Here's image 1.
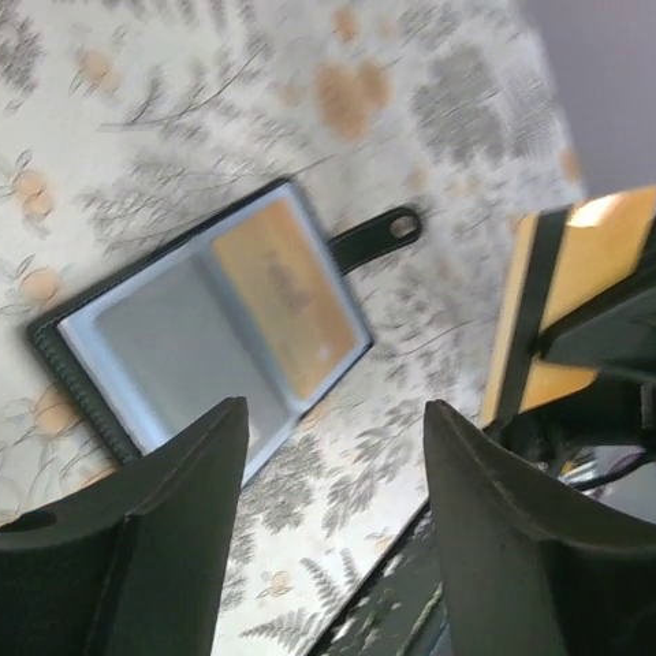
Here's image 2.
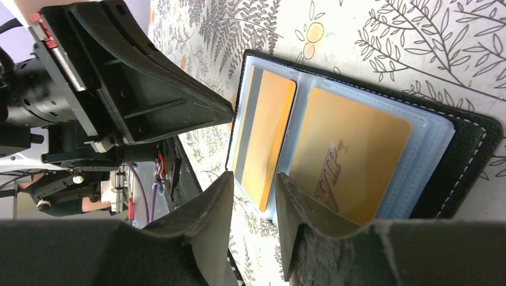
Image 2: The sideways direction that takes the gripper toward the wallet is right.
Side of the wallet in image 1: left.
